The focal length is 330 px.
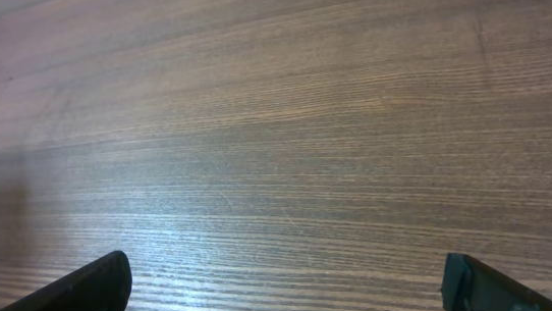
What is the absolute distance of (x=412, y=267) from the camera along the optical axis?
178 millimetres

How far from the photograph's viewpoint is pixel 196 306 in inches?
8.23

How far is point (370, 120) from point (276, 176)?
8.1cm

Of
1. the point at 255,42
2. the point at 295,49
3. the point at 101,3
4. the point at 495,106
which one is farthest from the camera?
the point at 101,3

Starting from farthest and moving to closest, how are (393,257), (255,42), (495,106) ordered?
(255,42)
(495,106)
(393,257)

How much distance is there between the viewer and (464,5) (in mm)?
276

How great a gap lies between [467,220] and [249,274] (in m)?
0.133

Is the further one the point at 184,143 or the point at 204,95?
the point at 204,95

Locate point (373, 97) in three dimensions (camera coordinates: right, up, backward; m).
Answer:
(0.076, 0.045, -0.254)

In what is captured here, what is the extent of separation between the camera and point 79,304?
2.95 inches

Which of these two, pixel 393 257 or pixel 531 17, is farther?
pixel 531 17

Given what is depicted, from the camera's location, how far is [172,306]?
21.5 centimetres

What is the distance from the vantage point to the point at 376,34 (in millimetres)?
293

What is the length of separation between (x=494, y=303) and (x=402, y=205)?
12.9 centimetres

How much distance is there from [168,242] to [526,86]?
27.2 cm

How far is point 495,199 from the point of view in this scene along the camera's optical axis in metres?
0.182

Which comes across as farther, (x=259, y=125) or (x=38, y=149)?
(x=38, y=149)

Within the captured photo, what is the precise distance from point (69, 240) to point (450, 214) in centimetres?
28.6

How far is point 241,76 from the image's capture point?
322mm

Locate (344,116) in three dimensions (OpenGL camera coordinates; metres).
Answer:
(0.053, 0.030, -0.253)

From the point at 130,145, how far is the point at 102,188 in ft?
0.153

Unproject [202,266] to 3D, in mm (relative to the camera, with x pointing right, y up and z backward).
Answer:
(-49, -74, -223)

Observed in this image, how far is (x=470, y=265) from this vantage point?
83 millimetres
